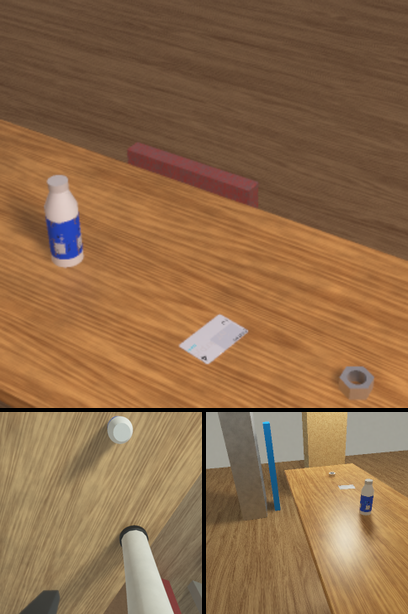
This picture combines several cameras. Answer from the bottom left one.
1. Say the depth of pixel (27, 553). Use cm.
63.9cm
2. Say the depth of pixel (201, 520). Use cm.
163.7cm
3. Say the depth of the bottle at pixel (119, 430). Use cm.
33.0cm
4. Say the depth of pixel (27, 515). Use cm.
57.4cm
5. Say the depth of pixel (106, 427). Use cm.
45.9cm
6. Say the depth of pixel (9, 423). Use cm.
46.4cm
